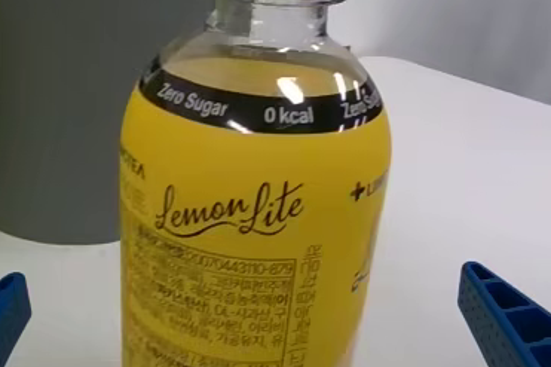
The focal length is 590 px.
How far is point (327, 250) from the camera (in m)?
0.119
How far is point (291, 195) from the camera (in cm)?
11.2
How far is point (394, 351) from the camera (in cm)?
28.6
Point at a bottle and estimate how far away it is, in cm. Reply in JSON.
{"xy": [254, 180], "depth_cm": 11.0}
